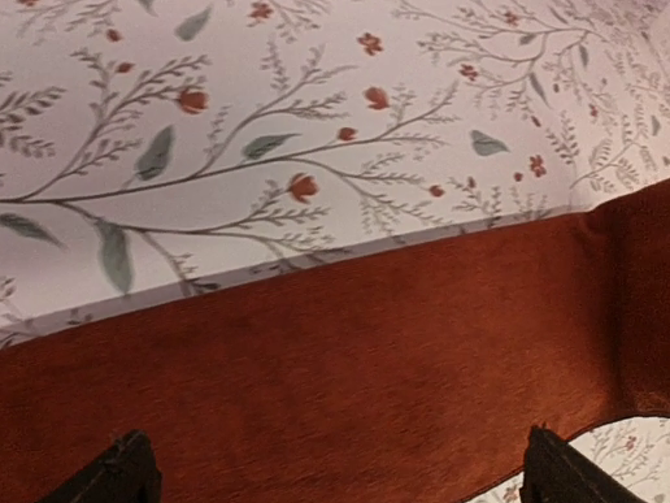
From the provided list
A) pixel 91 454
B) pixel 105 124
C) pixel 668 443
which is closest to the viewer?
pixel 91 454

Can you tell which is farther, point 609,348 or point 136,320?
point 609,348

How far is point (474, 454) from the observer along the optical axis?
8.80 inches

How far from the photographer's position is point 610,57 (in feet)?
1.164

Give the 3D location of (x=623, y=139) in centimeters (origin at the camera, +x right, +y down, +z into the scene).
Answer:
(26.2, -9.9, 33.4)

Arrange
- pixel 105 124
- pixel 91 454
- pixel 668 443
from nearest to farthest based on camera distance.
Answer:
pixel 91 454 → pixel 105 124 → pixel 668 443

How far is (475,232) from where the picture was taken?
25.2cm

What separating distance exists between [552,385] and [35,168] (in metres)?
0.316

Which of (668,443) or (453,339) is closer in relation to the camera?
(453,339)

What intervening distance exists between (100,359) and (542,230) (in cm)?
26.5

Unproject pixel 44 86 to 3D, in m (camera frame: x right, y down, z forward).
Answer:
(-0.152, -0.084, 0.186)

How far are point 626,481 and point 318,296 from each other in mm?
304

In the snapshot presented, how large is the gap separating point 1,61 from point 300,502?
0.907ft

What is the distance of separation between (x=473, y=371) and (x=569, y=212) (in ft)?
0.471

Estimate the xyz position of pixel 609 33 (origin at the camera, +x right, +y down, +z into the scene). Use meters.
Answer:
(0.291, -0.228, 0.366)

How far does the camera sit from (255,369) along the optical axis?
0.195m

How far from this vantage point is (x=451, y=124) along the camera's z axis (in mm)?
264

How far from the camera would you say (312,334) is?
0.206 m

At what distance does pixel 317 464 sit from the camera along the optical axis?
0.646 ft

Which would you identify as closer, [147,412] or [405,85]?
[147,412]

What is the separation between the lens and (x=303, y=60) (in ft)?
0.779

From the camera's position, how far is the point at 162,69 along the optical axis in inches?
8.23

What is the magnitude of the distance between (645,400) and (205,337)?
299 millimetres
